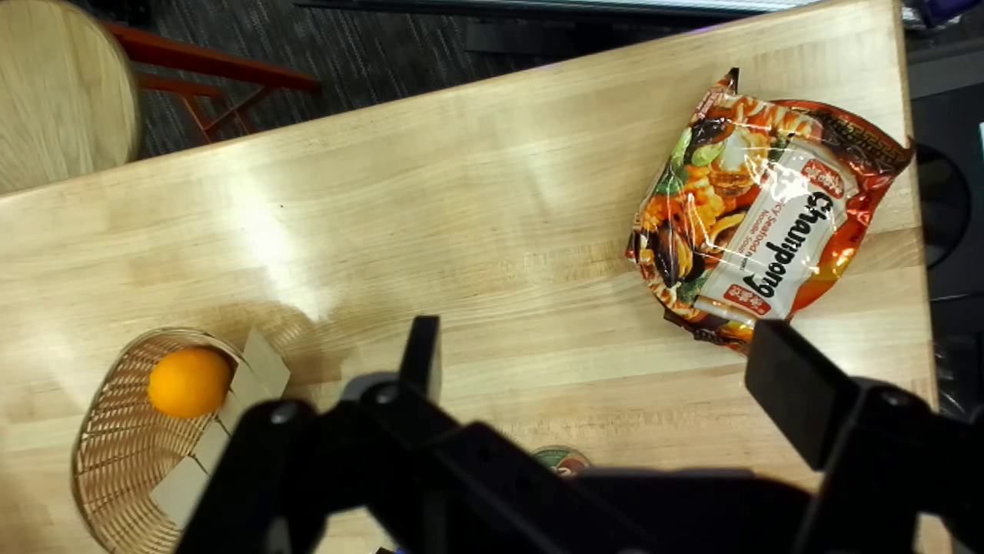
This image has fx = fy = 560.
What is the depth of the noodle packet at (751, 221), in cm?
35.1
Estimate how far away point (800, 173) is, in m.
0.347
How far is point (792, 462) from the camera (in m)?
0.418
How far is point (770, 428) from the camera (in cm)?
41.6
